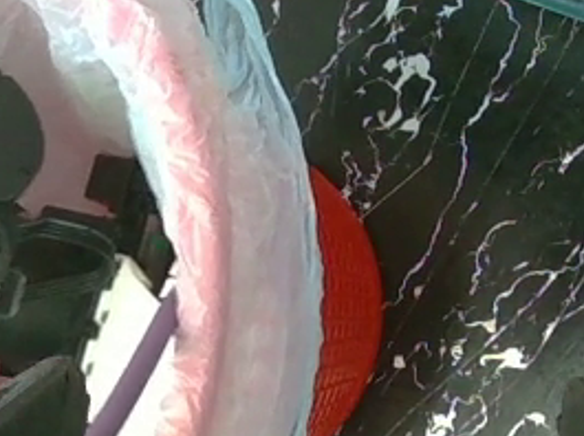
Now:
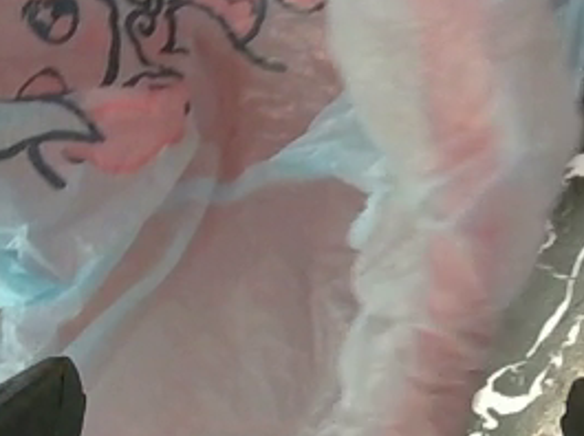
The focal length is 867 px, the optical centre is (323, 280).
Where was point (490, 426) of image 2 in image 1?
out of view
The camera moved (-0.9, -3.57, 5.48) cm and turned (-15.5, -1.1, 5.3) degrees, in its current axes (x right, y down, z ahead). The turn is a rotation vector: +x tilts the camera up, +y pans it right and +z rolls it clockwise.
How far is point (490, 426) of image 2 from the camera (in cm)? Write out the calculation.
Match in image 1: out of view, so can't triangulate
Depth: about 38.6 cm
